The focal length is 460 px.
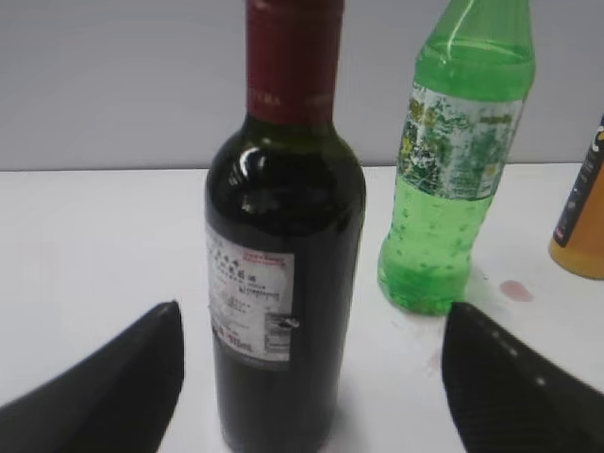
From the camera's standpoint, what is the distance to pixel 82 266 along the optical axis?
320mm

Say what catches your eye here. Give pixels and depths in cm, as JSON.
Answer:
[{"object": "wine bottle", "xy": [283, 236], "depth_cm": 14.5}]

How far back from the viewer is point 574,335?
301 mm

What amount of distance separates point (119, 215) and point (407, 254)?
0.760 ft

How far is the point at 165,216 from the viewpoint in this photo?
379mm

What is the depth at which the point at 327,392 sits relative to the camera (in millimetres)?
206

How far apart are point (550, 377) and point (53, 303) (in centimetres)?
28.8

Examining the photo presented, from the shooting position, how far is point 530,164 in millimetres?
533

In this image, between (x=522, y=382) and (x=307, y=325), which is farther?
(x=307, y=325)

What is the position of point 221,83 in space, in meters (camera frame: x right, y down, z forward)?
(-0.080, -0.123, 0.449)

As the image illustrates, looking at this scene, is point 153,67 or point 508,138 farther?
point 153,67

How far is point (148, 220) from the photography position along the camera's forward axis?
0.372 meters

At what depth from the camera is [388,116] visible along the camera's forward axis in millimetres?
498

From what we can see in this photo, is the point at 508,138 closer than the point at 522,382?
No

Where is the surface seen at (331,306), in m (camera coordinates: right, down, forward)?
(0.010, 0.035, 0.172)

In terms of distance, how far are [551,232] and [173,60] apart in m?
0.376

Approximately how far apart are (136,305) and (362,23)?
32.7 centimetres

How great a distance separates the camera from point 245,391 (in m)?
0.186
